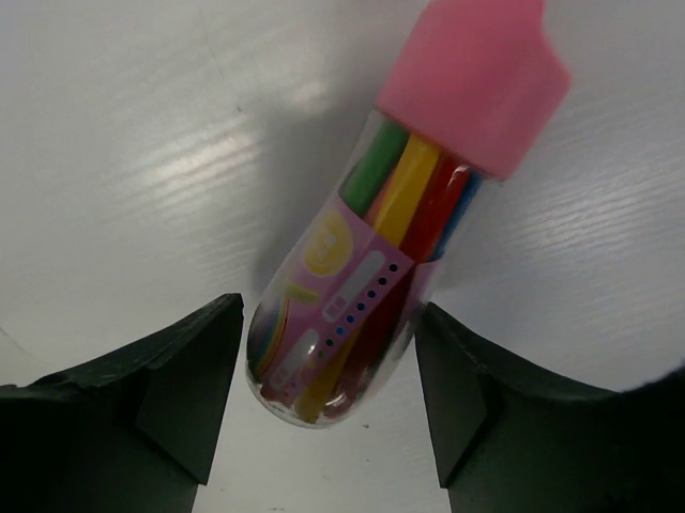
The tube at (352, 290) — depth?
113mm from the camera.

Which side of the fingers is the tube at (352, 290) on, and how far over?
Close to 9mm right.

